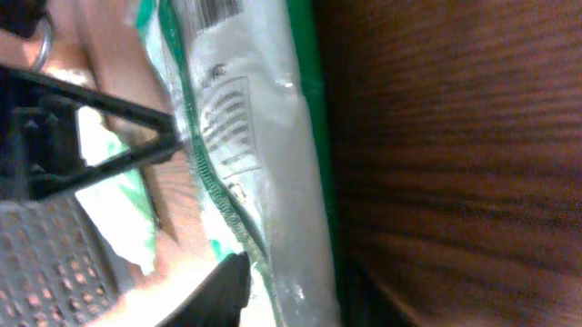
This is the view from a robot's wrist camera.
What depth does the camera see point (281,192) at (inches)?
around 3.5 inches
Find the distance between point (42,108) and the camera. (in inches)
around 5.5 inches
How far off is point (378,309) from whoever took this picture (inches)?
around 2.4 inches
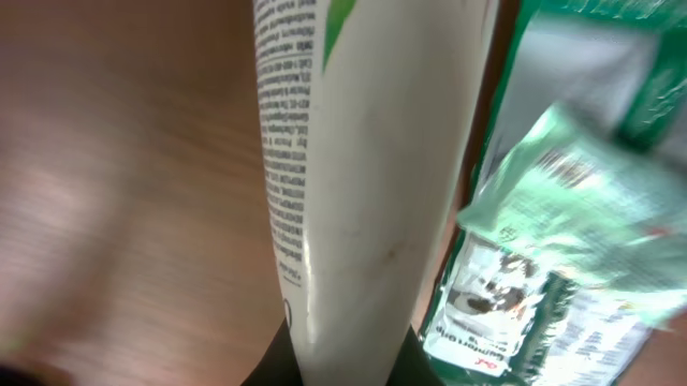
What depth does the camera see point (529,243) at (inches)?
around 8.0 inches
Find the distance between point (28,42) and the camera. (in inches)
around 10.7 inches
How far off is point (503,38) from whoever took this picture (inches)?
around 8.0 inches
